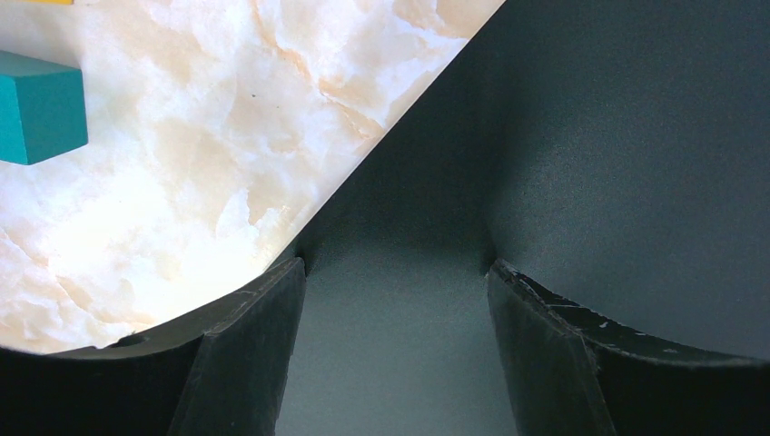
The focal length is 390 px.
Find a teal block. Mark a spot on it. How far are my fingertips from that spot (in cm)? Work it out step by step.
Where the fingertips would meet: pixel (391, 269), depth ~ 14.9 cm
Teal block: pixel (36, 104), depth ~ 11.0 cm
Forward = object depth - fingertip depth = 11.0 - 14.9 = -3.9 cm
Right of the fingertips ~ -10.0 cm
Down from the fingertips ~ -5.1 cm
Distance = sqrt(forward**2 + right**2 + down**2) = sqrt((-3.9)**2 + (-10.0)**2 + (-5.1)**2) = 11.9 cm
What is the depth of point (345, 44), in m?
0.120
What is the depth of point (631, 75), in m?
0.123
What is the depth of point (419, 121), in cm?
12.9
